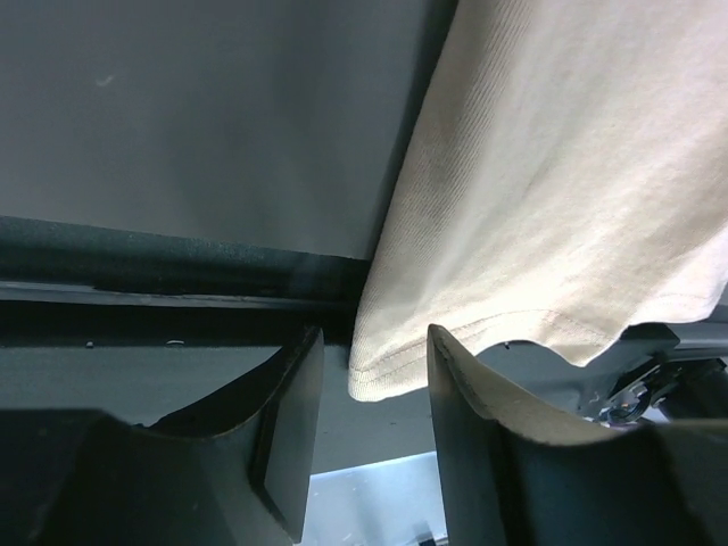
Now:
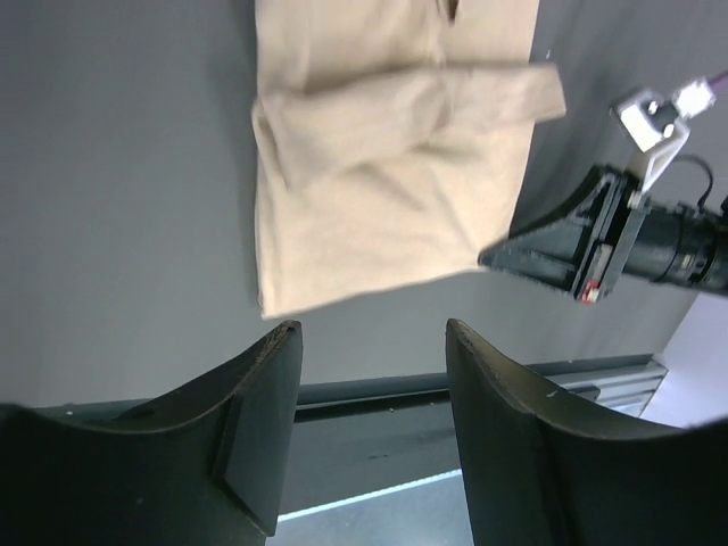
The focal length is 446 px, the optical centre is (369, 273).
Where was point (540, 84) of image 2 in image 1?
out of view
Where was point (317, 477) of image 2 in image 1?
[332, 437]
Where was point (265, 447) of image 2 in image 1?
on the gripper
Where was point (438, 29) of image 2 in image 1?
out of view
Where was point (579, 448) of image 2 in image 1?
on the gripper
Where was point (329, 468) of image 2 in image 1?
[357, 425]
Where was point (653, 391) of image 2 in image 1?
out of view
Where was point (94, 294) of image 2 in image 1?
out of view
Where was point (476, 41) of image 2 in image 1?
out of view
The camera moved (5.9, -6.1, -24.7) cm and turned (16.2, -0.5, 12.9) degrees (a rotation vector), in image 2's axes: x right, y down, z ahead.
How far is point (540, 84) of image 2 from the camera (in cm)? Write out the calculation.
Match in image 1: out of view, so can't triangulate
Depth ≈ 31.7 cm
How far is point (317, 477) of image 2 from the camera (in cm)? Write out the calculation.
Match in image 1: (332, 437)
Lens distortion: small
Corrected for the turn = (332, 437) rotated by (-16.2, 0.5, -12.9) degrees = (390, 605)
Shift in y = 605 − 477 = 128 px
Pixels from centre = 605 − 273 = 332 px
Depth = (focal length × move down − pixels from centre × move ahead) ÷ shift = (446 × (-6.1) − 332 × (-24.7)) ÷ 128 = (-2720.6 − (-8200.4)) ÷ 128 = 5479.8 ÷ 128 = 42.8 cm
